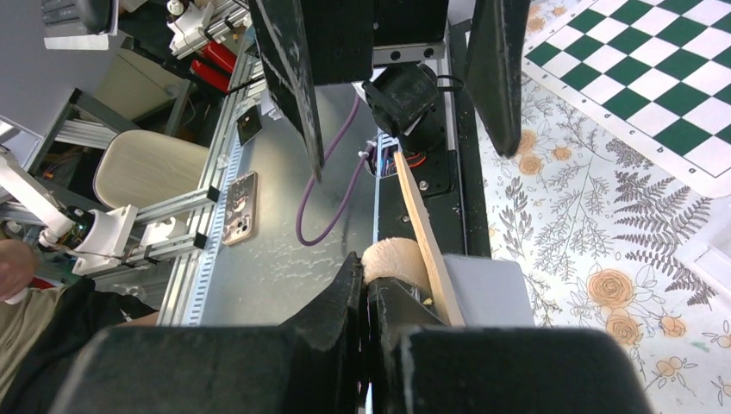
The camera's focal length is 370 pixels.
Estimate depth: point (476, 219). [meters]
About 0.482m.
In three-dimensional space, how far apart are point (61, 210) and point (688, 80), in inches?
approx 43.3in
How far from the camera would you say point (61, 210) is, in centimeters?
About 78.8cm from the camera.
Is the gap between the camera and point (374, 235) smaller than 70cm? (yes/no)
Yes
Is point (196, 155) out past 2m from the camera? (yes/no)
No
